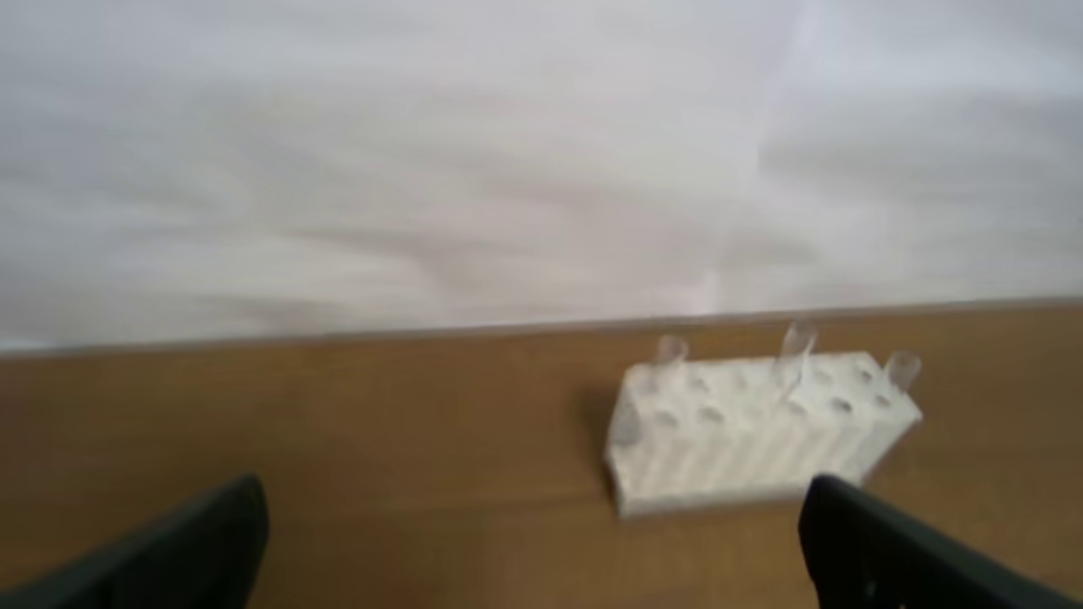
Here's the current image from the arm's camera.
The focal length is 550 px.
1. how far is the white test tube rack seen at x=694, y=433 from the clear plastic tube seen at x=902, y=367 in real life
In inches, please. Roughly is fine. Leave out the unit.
12
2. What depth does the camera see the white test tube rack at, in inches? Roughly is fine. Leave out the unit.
13
